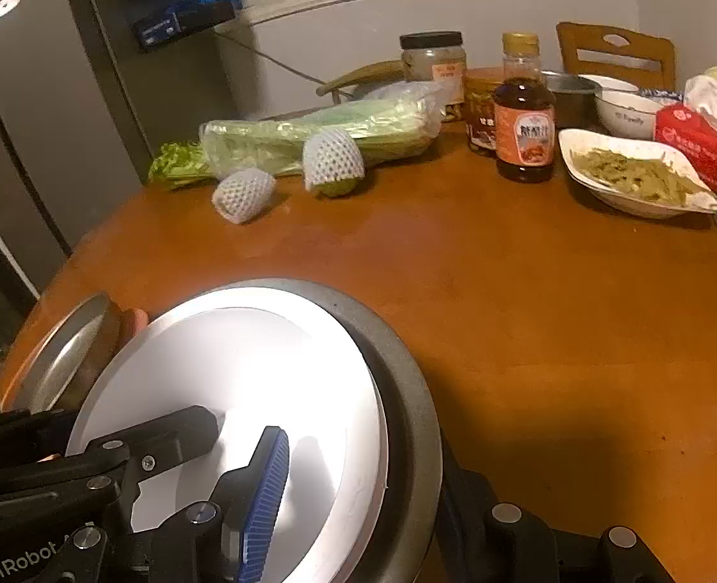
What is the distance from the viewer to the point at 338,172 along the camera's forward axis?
0.365 meters

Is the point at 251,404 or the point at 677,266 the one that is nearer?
the point at 251,404

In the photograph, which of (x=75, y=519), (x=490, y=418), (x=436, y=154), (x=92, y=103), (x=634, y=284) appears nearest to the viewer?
(x=75, y=519)

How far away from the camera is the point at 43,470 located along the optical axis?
73mm

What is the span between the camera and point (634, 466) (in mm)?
147

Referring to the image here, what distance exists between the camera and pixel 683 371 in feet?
0.577

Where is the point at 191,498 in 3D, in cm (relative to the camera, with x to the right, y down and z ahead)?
(-6.6, 7.9, 12.8)

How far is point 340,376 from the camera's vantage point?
0.307 feet

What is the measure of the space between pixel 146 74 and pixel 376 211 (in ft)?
3.106

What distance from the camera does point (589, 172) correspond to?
331 mm

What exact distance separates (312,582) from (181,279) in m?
0.332

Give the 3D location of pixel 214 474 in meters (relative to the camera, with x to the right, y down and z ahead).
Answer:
(-0.056, 0.069, 0.133)

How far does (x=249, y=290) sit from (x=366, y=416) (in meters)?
0.059

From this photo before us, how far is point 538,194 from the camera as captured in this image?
34.4 centimetres

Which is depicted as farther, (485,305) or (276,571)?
(485,305)

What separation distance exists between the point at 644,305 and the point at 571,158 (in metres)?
0.190

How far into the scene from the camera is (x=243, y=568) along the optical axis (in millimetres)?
59

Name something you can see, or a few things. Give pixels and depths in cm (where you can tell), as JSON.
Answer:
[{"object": "tall grey refrigerator", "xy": [11, 120]}, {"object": "round wooden table", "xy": [588, 345], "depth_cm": 20.8}]
